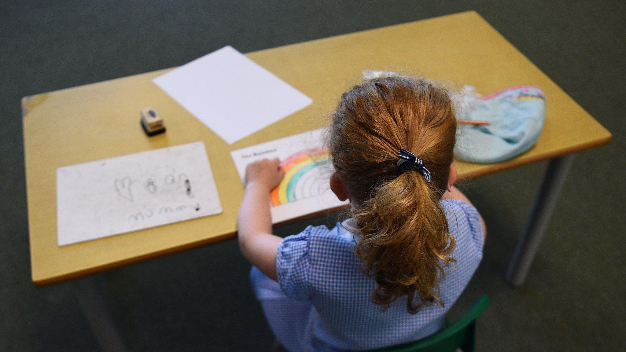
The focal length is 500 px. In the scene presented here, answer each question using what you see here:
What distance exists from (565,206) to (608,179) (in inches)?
10.4

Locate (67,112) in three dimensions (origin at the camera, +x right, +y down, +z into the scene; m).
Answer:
(-0.61, -0.16, 1.24)

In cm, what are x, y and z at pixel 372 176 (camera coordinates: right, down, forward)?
(9, 0, 73)

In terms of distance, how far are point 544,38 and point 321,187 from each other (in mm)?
2195

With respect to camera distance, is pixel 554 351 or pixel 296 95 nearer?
pixel 296 95

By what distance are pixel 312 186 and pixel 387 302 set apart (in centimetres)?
36

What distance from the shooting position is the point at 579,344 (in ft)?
5.10

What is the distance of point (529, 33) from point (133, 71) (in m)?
2.12

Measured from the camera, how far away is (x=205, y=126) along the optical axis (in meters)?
1.21

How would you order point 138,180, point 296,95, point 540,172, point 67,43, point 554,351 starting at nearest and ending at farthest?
point 138,180, point 296,95, point 554,351, point 540,172, point 67,43

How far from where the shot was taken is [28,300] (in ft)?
5.41

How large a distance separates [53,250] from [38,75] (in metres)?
1.87

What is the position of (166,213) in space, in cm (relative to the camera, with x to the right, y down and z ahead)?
(-30, 8, 101)

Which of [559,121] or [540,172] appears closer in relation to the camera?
[559,121]

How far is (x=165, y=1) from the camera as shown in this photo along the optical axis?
9.57ft

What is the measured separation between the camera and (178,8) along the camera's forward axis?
9.41 feet

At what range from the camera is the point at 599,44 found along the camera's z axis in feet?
8.75

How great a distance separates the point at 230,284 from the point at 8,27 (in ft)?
6.82

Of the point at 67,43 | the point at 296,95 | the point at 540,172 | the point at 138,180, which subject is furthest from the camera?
the point at 67,43

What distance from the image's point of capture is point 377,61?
1.39 m

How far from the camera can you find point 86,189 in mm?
1050

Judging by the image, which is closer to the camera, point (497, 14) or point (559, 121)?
point (559, 121)

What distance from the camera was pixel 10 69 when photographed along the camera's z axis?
8.16ft
